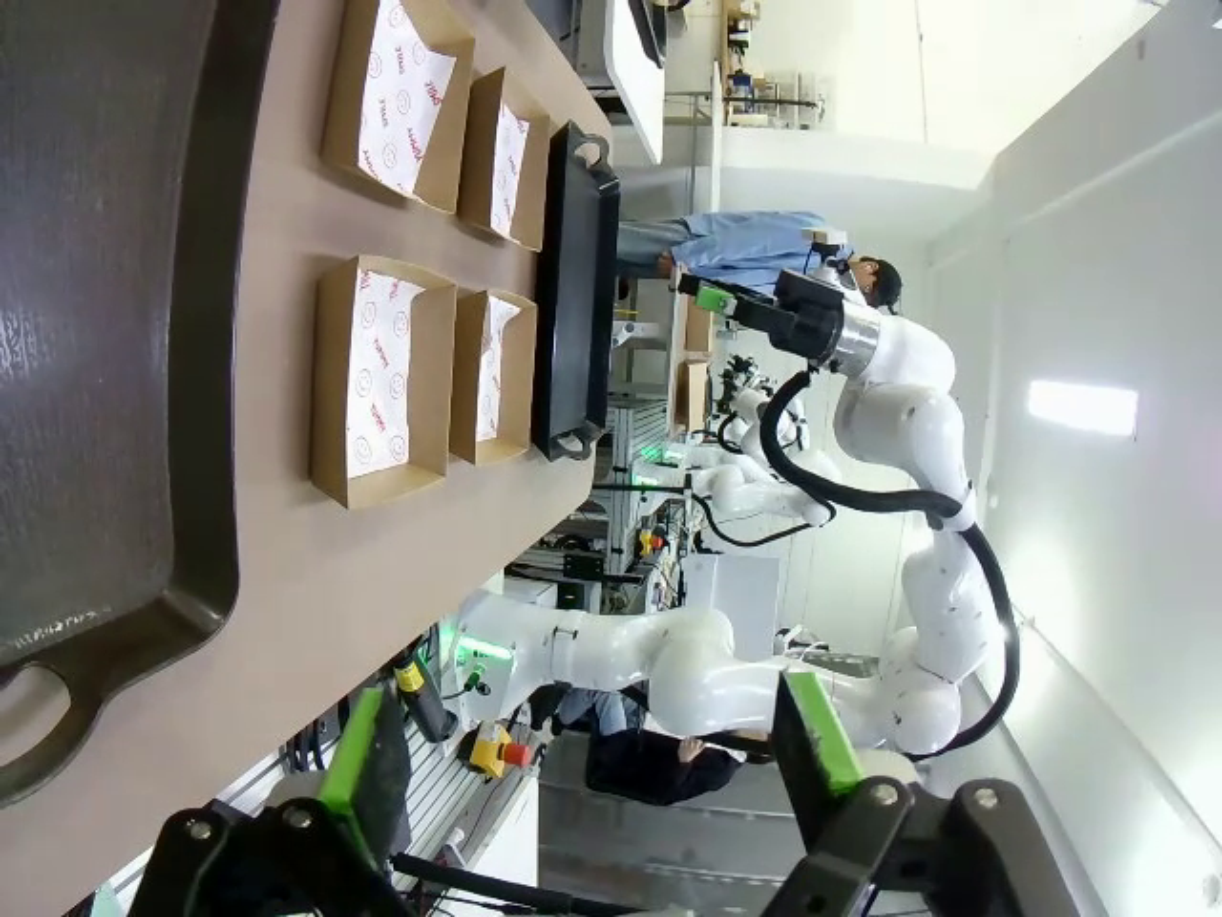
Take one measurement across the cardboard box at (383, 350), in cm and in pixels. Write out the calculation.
Real span ≈ 15.6 cm
Opposite edges: (376, 502), (388, 258)
Span in the image = sqrt((388 - 376)^2 + (502 - 258)^2) = 244 px
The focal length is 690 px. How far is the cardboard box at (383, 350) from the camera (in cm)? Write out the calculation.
Distance = focal length * real span / span in the image = 690 * 15.6 / 244 = 44.1 cm
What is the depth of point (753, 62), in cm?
424.1
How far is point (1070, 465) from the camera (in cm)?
271.9
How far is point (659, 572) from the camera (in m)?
2.933
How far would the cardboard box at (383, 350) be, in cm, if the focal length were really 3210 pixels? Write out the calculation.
Distance = focal length * real span / span in the image = 3210 * 15.6 / 244 = 205.2 cm
